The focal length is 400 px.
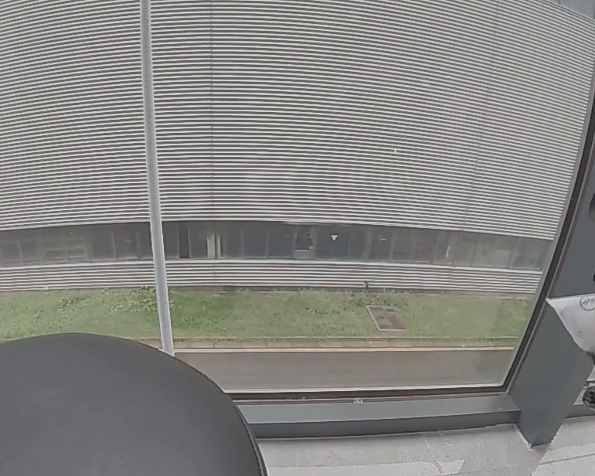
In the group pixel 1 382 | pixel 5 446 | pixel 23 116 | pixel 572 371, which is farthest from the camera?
pixel 572 371

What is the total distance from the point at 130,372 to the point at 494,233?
0.727 meters

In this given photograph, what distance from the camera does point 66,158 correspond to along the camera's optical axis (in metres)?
0.601

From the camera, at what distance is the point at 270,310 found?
0.748 metres

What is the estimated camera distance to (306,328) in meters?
0.772

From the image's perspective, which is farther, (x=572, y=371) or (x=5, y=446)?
(x=572, y=371)

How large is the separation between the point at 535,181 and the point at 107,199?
0.775 m

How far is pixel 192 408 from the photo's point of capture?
0.731ft

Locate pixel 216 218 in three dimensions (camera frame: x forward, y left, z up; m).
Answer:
(0.678, 0.134, 0.036)

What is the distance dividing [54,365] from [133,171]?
1.460 feet

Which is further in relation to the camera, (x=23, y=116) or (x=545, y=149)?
(x=545, y=149)

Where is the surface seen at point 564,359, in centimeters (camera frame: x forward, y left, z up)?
(72.6, -55.5, -21.7)

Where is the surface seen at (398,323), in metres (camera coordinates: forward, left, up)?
(0.800, -0.207, -0.167)

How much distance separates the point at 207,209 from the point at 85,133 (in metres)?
0.233

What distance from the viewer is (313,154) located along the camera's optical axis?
2.199 feet

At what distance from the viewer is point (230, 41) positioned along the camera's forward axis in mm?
594

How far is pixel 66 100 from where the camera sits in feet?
1.881

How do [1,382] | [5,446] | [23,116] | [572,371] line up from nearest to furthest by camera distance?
[5,446], [1,382], [23,116], [572,371]

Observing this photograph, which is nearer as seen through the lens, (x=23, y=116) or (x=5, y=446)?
(x=5, y=446)

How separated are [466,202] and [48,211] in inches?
29.05

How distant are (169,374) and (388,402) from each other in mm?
697

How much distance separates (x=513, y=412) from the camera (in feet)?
2.715

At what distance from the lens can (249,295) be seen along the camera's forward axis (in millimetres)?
732
